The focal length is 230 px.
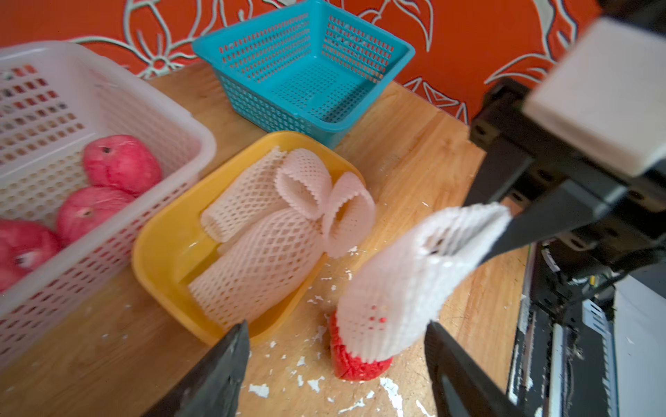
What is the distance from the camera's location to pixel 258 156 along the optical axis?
0.316 metres

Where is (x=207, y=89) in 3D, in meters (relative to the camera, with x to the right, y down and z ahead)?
(-0.248, -0.202, 0.449)

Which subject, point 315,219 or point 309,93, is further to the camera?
point 309,93

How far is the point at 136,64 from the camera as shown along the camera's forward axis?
0.431 metres

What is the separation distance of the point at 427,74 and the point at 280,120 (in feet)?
1.605

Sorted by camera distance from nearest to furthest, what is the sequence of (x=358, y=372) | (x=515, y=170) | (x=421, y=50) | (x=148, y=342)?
(x=515, y=170) < (x=358, y=372) < (x=148, y=342) < (x=421, y=50)

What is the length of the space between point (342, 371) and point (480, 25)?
679 millimetres

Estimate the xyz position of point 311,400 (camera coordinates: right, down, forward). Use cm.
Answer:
(-2.5, 18.4, 23.1)

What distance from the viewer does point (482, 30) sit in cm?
52.7

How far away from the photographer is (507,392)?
272mm

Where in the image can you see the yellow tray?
(162,260)

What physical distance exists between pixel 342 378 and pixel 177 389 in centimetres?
19.6

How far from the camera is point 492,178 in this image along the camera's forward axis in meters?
0.137

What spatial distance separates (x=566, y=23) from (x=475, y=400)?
67.1cm

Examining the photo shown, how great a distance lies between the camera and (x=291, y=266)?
0.711 ft

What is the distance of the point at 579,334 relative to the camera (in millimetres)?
327

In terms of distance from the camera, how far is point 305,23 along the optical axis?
52.0cm

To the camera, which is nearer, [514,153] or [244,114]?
[514,153]
